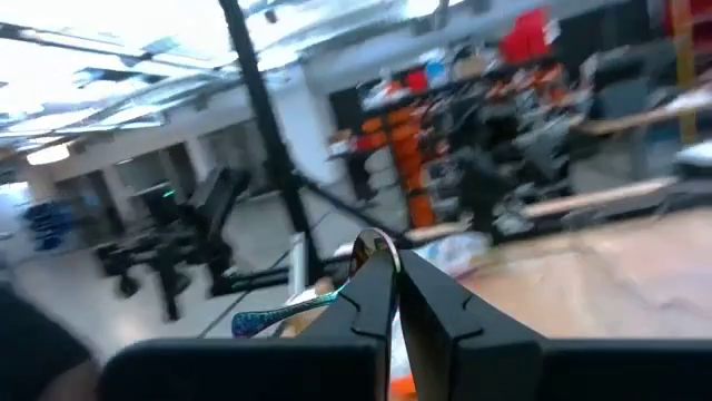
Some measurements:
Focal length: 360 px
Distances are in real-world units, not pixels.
The distance of the spot at (549, 155) from the spot at (418, 80) is about 6ft.
The distance from the spot at (427, 236) to the spot at (60, 100) is 18ft.
Measured from the camera, the spot at (601, 240) is 2ft away.
Comparing how far the spot at (427, 236) and the spot at (546, 109) are from the camera, the farther is the spot at (546, 109).
Relative to the camera, the spot at (60, 100) sits at a depth of 15ft.
In camera coordinates, the spot at (418, 80) has a depth of 7ft.
Measured from the camera, the spot at (419, 26) is 13ft away.
